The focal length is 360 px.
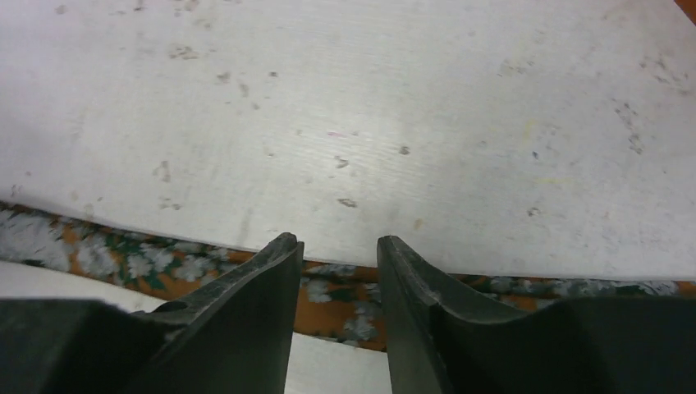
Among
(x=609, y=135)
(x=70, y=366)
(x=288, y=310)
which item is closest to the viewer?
(x=70, y=366)

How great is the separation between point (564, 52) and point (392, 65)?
0.311 ft

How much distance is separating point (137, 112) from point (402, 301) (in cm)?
22.7

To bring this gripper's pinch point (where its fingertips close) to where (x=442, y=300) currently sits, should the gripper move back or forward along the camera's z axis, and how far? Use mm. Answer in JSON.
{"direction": "back", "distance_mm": 71}

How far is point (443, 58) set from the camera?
0.206m

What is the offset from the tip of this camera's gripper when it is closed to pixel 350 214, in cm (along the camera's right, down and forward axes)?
(0.6, -0.8, 6.0)

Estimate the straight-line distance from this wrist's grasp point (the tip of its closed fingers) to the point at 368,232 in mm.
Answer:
60

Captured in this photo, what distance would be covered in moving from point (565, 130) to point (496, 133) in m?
0.036

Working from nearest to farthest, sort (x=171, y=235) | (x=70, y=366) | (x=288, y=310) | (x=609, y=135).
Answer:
(x=70, y=366)
(x=288, y=310)
(x=609, y=135)
(x=171, y=235)

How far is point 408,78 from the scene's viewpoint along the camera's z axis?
0.208 metres

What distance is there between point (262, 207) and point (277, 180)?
0.060ft

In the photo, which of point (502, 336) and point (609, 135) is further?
point (609, 135)

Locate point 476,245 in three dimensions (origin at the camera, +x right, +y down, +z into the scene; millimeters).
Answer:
(73, 27, 197)

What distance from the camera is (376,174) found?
0.682 ft

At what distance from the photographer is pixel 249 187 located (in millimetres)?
219

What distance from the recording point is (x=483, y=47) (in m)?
0.203

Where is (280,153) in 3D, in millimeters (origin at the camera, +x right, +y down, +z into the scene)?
(-40, -26, 218)

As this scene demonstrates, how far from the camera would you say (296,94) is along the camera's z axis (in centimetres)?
21.8

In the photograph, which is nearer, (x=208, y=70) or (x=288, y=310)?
(x=288, y=310)

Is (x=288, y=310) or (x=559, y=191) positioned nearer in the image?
(x=288, y=310)

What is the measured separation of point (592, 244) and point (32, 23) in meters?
0.390

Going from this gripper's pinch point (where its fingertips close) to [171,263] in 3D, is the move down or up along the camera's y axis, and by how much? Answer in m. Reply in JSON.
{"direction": "down", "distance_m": 0.021}

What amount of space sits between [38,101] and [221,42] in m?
0.140

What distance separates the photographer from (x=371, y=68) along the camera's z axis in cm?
21.2

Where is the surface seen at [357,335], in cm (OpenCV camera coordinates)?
(0.7, 7.6, 19.4)

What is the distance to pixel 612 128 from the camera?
19.0 centimetres

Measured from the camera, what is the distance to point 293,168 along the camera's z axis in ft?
0.708
